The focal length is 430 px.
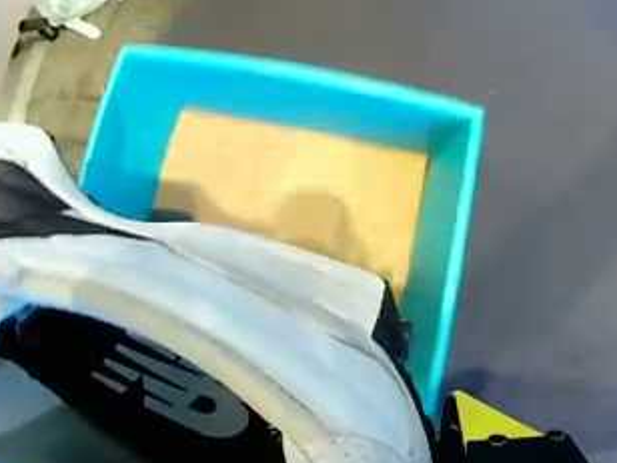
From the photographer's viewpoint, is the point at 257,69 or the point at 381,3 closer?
the point at 257,69

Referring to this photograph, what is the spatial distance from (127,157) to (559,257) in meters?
0.47

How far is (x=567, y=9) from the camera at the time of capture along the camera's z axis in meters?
0.44

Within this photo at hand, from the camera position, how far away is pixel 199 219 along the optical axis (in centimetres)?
43.1

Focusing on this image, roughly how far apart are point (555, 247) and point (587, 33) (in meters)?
0.31

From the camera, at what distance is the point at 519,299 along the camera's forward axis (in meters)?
0.42

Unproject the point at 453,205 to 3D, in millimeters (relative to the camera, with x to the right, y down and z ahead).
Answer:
(110, -20, 309)

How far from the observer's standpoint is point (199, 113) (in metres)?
0.44

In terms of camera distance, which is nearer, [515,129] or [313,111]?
[313,111]

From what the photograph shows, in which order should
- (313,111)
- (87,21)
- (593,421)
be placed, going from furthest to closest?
(87,21), (593,421), (313,111)

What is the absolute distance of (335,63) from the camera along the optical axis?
1.457ft

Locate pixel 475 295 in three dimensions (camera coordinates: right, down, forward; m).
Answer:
(0.177, 0.070, 0.424)

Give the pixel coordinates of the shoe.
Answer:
(163, 315)

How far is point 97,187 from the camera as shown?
1.067ft

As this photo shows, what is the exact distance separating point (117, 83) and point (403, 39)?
12.35 inches

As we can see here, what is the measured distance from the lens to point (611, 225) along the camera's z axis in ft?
1.38

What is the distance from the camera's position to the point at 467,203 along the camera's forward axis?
0.952 feet

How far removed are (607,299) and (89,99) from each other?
1516 millimetres
